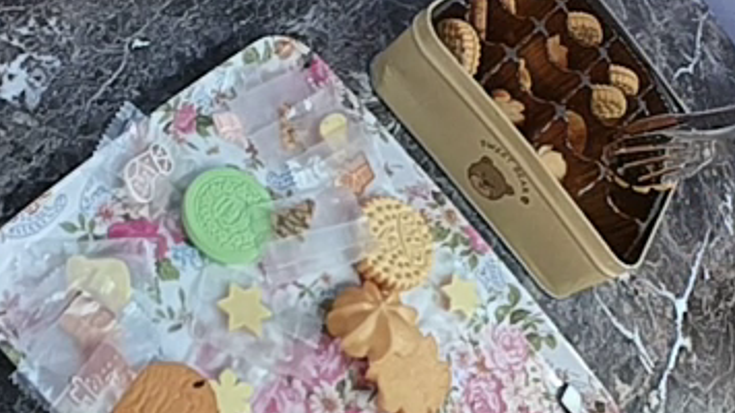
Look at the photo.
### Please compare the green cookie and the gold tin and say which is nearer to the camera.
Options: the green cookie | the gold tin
the green cookie

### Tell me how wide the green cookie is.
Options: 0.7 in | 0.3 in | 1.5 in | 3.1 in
1.5 in

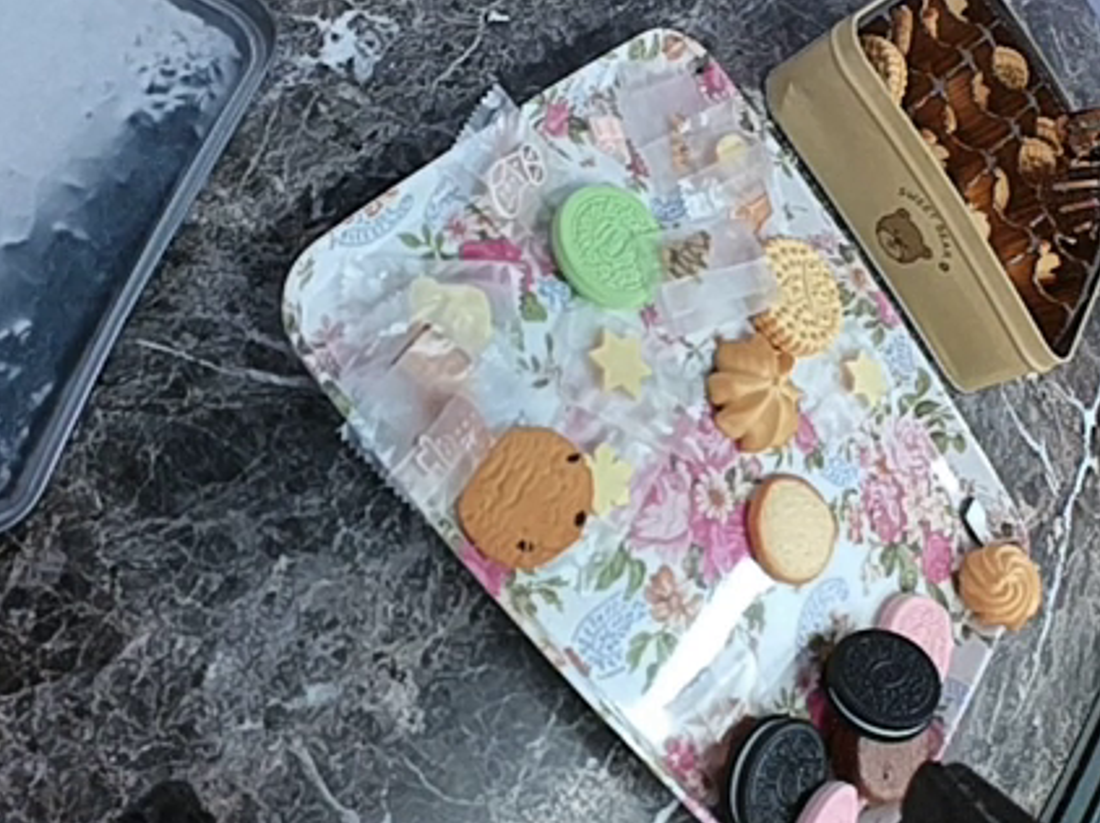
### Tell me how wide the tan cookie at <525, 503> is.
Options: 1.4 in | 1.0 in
1.4 in

